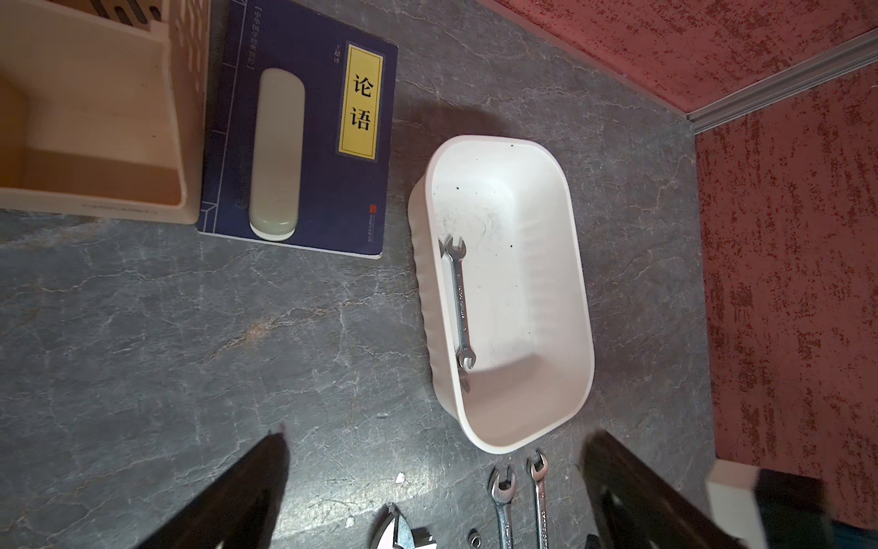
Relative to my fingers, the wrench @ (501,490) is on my right.
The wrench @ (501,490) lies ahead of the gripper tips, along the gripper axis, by 0.13 m.
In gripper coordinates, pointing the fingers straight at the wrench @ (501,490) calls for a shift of 0.07 m right and 0.25 m down.
